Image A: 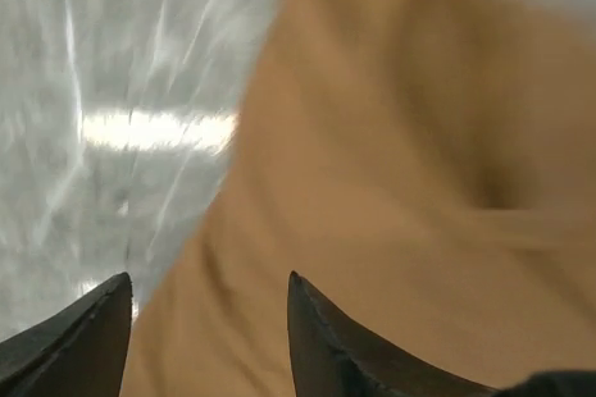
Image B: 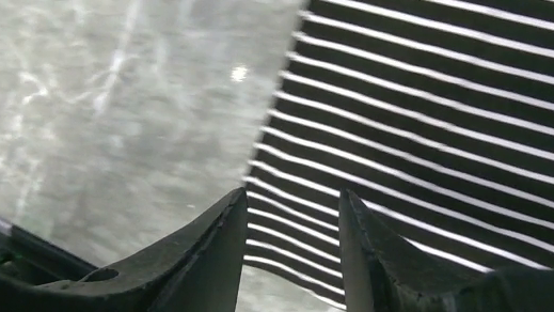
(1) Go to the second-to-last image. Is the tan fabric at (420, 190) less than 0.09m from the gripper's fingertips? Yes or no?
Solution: no
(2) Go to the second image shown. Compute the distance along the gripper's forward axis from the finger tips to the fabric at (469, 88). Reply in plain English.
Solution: Along the tool axis, the fabric at (469, 88) sits beyond the tool tip by 0.051m.
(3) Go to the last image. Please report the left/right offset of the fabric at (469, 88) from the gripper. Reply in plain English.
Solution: The lateral move that lines the hand up with the fabric at (469, 88) is 0.073m right.
